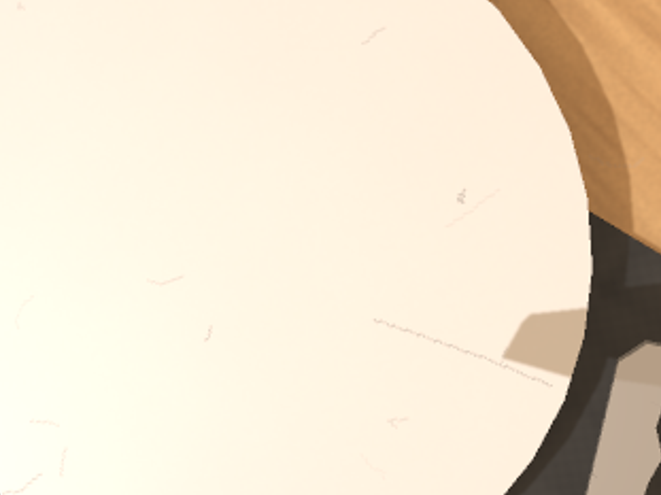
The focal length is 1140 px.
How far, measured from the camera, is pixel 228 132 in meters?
0.149

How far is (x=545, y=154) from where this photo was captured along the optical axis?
14.1cm

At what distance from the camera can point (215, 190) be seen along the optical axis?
0.150 meters

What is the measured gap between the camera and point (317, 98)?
0.479 feet

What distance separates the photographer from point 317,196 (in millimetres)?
147

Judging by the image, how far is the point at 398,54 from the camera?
143mm

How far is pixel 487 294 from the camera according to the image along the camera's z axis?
0.144 metres

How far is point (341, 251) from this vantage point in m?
0.147
